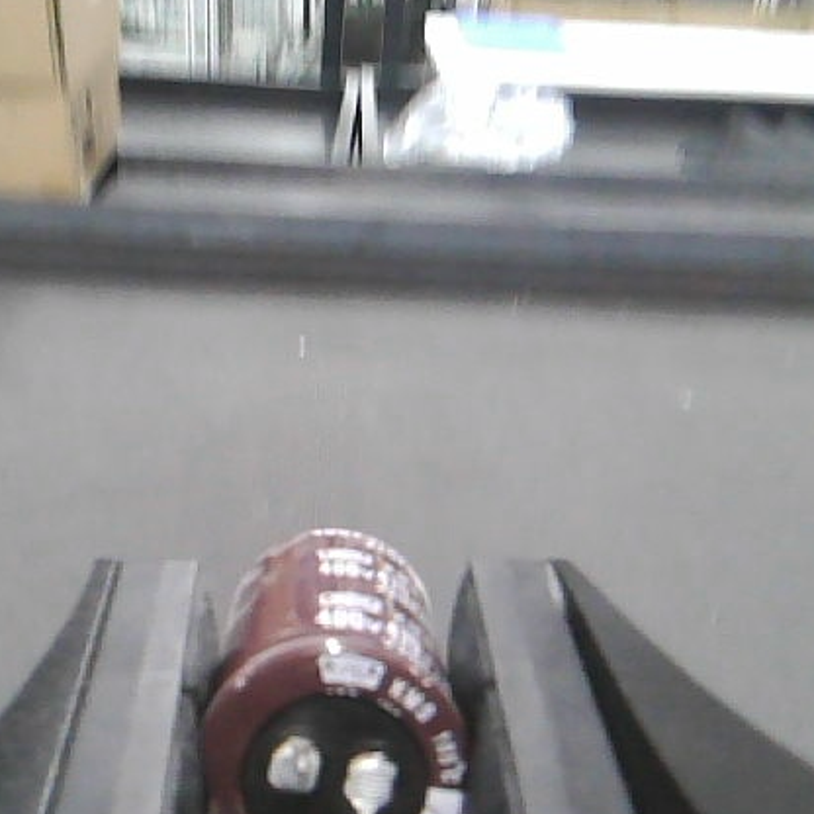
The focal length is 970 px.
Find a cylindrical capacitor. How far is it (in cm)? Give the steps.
Position in the image: (333, 721)
Opposite edges: (212, 699), (451, 699)
Size in the image = 451 - 212 = 239 px
Real size ≈ 2.5 cm
Depth = focal length × real size / size in the image = 970 × 2.5 / 239 = 10.1 cm
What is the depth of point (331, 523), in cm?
58.8
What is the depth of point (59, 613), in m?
0.516
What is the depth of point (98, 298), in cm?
85.2
